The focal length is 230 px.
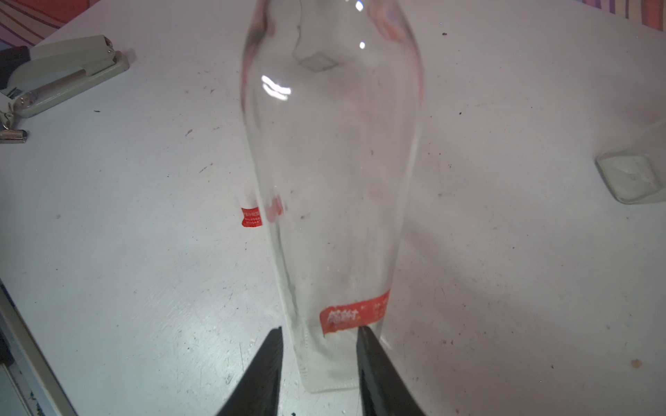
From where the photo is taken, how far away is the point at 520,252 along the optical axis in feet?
0.72

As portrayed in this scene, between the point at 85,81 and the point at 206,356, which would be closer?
the point at 206,356

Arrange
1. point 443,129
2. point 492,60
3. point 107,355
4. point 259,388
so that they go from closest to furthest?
1. point 259,388
2. point 107,355
3. point 443,129
4. point 492,60

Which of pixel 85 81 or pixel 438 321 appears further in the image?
pixel 85 81

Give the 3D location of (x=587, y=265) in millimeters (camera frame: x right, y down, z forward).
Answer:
(243, 49, 213)

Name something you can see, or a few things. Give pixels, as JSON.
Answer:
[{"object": "clear bottle", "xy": [332, 180]}, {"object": "red label", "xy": [355, 314]}]

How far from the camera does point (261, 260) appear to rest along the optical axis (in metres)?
0.23

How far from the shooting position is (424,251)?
22.6cm

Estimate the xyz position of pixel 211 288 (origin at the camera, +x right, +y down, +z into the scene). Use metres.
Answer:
(-0.106, 0.073, 0.226)

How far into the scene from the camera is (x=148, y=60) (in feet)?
1.11

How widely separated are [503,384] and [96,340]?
35.8 centimetres

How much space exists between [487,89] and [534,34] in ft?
0.38

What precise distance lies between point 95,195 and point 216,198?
0.15 meters

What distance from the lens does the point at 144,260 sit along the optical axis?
0.24 meters

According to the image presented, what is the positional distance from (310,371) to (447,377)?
113 millimetres

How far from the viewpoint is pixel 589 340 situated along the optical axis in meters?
0.19

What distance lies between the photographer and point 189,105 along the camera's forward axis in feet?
1.00

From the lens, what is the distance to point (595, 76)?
283mm
